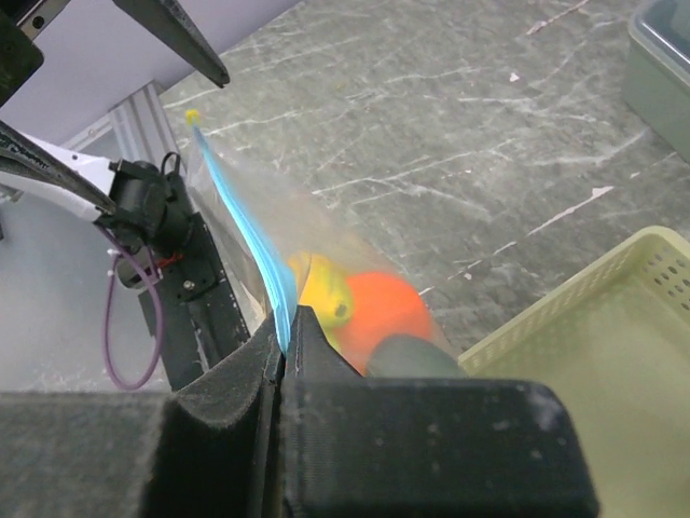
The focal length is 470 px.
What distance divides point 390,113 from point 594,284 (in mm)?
319

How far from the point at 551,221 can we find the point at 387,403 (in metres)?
0.53

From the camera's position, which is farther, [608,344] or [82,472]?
[608,344]

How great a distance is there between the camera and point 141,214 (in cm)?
51.1

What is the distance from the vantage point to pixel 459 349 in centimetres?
49.7

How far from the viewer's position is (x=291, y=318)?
12.6 centimetres

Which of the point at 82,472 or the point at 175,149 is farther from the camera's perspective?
the point at 175,149

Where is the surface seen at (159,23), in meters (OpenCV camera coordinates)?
(-0.079, -0.100, 0.192)

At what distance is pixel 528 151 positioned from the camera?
548 millimetres

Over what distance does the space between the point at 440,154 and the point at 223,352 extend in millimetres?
357

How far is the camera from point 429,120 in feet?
1.95

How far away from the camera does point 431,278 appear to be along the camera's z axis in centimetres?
52.8

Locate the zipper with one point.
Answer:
(262, 260)

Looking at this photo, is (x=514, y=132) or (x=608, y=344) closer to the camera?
(x=608, y=344)

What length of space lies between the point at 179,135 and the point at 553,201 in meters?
0.53

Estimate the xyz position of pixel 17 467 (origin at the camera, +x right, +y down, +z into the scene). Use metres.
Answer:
(-0.021, 0.014, 0.029)

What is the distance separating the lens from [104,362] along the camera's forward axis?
0.60 m

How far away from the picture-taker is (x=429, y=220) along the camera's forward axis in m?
0.55
